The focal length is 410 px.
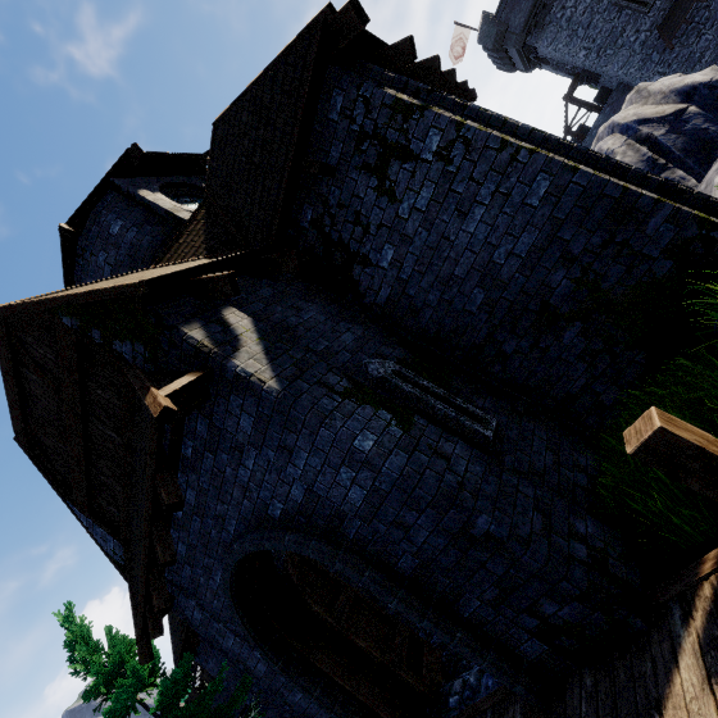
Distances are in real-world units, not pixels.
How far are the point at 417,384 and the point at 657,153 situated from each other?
9771mm

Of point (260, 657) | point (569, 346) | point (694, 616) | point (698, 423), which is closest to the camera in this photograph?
point (694, 616)

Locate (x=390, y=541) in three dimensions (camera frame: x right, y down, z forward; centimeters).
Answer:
(34, 203, 448)

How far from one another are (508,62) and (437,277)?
128ft

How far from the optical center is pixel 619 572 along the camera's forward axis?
3.88m

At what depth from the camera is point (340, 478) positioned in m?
4.35

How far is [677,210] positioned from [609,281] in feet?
3.13

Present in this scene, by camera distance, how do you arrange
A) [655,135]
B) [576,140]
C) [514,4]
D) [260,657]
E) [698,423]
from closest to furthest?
[698,423] < [260,657] < [655,135] < [514,4] < [576,140]

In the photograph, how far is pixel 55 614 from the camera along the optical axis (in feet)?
43.7

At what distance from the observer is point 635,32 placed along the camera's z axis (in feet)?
92.1

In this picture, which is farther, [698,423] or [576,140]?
[576,140]

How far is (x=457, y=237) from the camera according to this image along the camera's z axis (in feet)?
19.4

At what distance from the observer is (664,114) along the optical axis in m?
10.7

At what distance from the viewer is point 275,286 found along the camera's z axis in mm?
6644

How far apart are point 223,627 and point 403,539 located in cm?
491

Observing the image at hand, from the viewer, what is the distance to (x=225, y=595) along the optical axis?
19.9ft

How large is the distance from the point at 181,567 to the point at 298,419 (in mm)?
4693

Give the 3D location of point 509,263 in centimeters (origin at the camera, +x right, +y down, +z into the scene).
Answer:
(204, -129, 575)

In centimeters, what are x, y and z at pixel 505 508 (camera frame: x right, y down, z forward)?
(143, 147, 405)

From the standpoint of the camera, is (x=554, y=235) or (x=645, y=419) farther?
(x=554, y=235)

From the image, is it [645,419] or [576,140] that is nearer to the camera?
[645,419]

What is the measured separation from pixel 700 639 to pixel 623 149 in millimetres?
11003

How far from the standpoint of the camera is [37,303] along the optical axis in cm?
545
